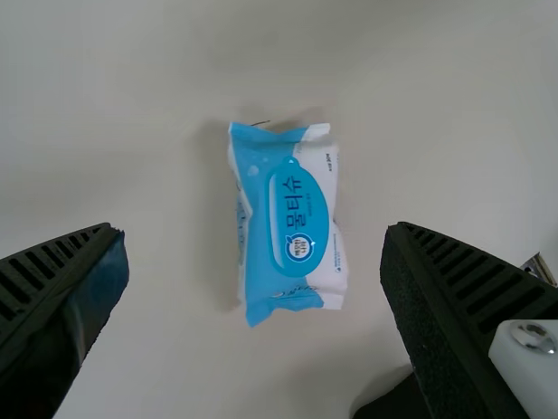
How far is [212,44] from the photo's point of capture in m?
0.30

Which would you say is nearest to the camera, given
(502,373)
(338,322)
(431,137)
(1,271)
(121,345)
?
(502,373)

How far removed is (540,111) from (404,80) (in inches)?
6.11

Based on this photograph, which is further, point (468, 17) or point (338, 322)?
point (468, 17)

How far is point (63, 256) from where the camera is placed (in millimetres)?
95

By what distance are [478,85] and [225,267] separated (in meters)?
0.30

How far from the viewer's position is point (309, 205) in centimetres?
24.5

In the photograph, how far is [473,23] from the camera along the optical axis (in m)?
0.35

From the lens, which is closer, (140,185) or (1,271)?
(1,271)

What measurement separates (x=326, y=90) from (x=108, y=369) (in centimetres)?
28.8

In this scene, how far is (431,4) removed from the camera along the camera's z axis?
34.0 cm

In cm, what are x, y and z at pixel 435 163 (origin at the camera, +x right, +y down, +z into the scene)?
(14.7, -4.3, 33.1)

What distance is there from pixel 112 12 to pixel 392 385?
0.39 meters

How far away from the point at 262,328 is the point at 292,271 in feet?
0.25

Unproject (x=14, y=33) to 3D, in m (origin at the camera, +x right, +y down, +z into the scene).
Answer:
(-0.205, -0.136, 0.268)

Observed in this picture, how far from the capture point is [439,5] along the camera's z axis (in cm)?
34.2

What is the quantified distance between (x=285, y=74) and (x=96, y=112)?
15.9 centimetres

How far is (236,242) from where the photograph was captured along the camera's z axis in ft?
0.95

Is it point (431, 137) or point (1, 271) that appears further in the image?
point (431, 137)

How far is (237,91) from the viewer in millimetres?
298

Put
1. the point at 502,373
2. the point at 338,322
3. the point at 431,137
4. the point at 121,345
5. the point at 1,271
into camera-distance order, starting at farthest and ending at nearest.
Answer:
the point at 431,137
the point at 338,322
the point at 121,345
the point at 1,271
the point at 502,373

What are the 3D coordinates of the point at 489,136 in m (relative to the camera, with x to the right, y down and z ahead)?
(0.208, -0.072, 0.345)

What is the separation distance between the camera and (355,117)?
317mm
